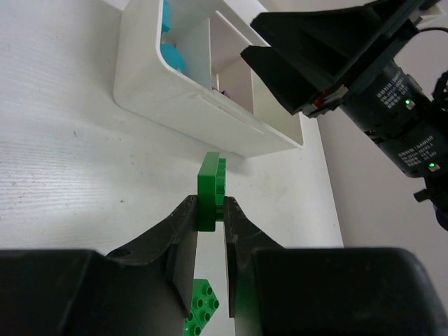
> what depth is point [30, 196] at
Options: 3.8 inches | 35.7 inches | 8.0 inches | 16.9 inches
8.0 inches
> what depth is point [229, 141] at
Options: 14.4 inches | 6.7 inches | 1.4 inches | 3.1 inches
14.4 inches
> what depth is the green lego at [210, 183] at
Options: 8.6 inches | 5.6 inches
5.6 inches
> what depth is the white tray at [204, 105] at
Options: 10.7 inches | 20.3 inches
10.7 inches
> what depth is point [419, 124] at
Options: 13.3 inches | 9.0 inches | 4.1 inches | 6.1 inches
9.0 inches
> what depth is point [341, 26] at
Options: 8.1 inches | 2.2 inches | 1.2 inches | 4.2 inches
8.1 inches
